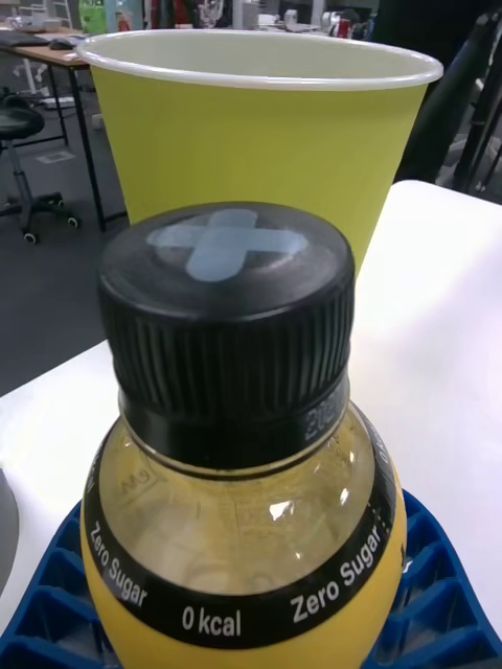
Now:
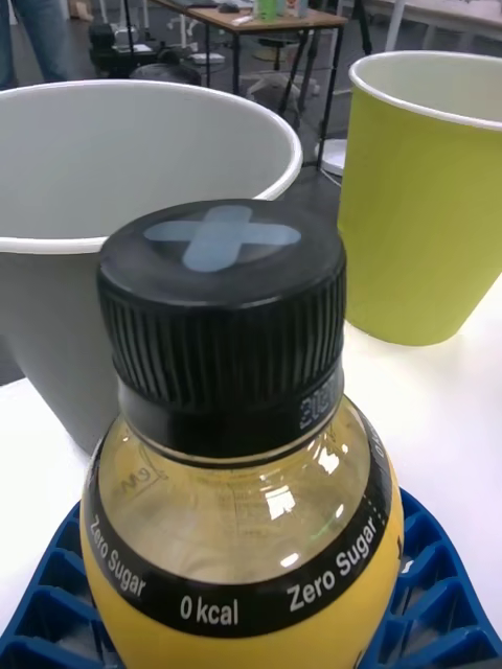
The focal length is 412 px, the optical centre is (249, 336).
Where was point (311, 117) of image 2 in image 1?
hidden
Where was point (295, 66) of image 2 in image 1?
hidden
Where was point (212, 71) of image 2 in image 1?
[67, 115]
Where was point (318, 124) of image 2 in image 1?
hidden
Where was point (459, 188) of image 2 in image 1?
[251, 184]
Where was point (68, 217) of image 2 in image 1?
out of view
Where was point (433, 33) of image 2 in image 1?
hidden
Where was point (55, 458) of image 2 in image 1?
out of view
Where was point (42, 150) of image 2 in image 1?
out of view
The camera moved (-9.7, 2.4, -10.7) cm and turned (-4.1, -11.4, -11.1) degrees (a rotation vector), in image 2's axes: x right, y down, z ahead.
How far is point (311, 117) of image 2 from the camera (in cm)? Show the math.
Same point in image 1: hidden, so can't triangulate
Estimated depth ~ 278.6 cm
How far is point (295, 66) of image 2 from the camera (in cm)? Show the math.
Same point in image 1: hidden, so can't triangulate
Estimated depth ~ 256.7 cm
